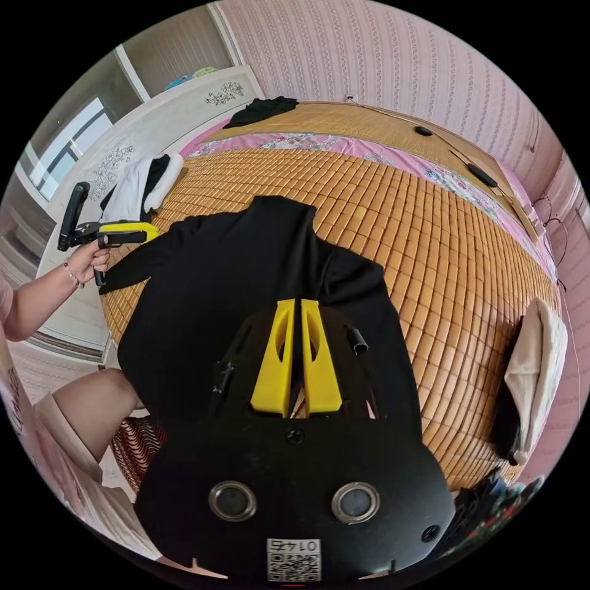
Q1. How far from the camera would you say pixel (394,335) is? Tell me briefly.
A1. Around 0.219 metres.

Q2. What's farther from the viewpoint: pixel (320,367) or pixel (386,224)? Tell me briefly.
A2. Pixel (386,224).

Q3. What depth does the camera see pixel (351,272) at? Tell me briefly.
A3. Looks like 0.246 metres.

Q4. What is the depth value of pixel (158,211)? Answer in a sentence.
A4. That's 0.459 metres.

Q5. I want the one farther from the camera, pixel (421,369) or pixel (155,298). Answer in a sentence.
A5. It's pixel (155,298).

